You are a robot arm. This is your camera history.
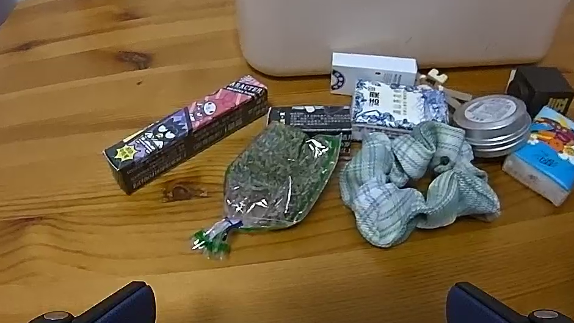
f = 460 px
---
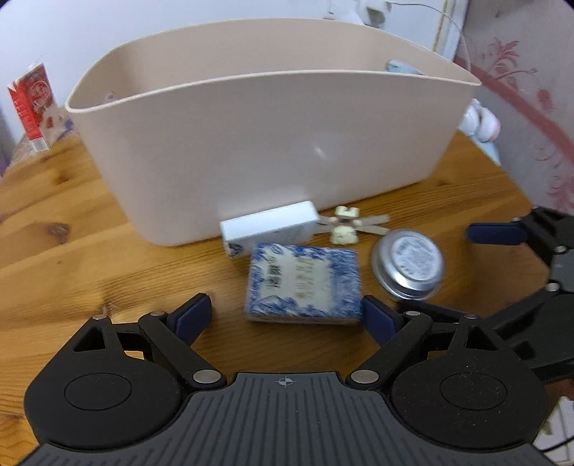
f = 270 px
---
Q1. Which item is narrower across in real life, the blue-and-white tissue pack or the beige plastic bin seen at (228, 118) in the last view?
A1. The blue-and-white tissue pack

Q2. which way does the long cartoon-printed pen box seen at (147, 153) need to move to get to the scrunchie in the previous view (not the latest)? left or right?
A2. Right

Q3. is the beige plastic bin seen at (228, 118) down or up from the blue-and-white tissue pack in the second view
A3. Up

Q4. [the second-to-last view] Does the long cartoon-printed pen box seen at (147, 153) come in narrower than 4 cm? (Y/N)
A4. Y

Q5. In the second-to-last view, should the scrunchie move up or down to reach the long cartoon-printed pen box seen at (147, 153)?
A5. Up

